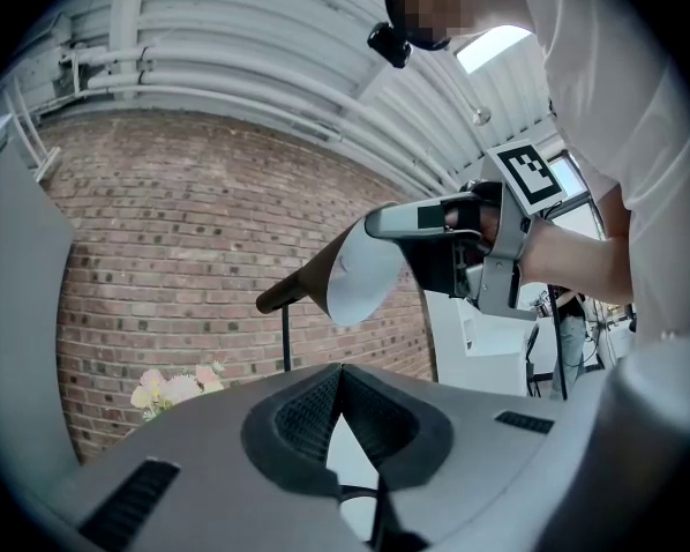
Q: Which of these two is further from the camera: point (441, 350), point (459, 161)?
A) point (441, 350) B) point (459, 161)
A: B
Q: Q: distance between point (392, 117) and point (459, 161)?
A) 2.6 m B) 1.4 m
A: B
Q: Please report the distance between the lens and point (388, 367).
A) 1.0 m B) 0.6 m
A: A
Q: Point (253, 131) is how far from the camera?
A) 1.0 m B) 0.6 m C) 0.3 m D) 0.4 m
A: A
Q: For this photo, is point (478, 202) or point (392, 117) closer to the camera?
A) point (392, 117) B) point (478, 202)
A: B
